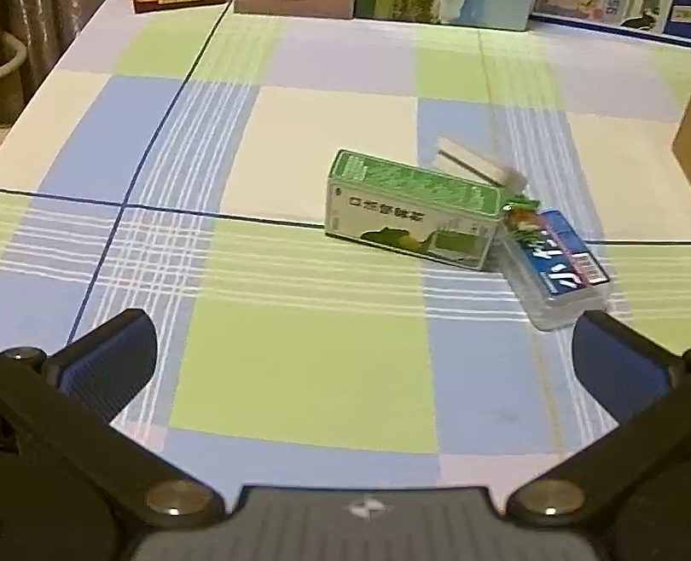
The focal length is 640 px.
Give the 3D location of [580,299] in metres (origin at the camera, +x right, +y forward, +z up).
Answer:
(0.150, 0.391, -0.016)

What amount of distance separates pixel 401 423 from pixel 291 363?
73 mm

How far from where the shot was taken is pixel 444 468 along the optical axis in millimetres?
335

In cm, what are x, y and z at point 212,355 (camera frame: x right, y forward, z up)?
(-7.8, 37.3, -4.6)

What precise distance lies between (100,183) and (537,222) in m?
0.320

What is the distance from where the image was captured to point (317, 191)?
0.476m

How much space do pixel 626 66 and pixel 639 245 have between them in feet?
0.971

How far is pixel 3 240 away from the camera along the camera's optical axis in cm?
41.3

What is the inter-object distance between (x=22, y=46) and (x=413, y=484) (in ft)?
5.347

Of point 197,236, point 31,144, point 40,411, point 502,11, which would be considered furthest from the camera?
point 502,11

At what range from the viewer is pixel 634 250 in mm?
456

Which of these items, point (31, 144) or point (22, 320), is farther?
point (31, 144)

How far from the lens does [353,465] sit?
13.12 inches

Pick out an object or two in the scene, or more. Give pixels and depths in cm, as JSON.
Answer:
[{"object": "green box", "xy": [415, 216], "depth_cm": 41.1}]

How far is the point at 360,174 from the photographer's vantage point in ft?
1.339

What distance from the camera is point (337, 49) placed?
0.611 meters

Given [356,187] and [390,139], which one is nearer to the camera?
[356,187]

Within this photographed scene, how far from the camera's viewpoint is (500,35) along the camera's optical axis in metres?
0.664
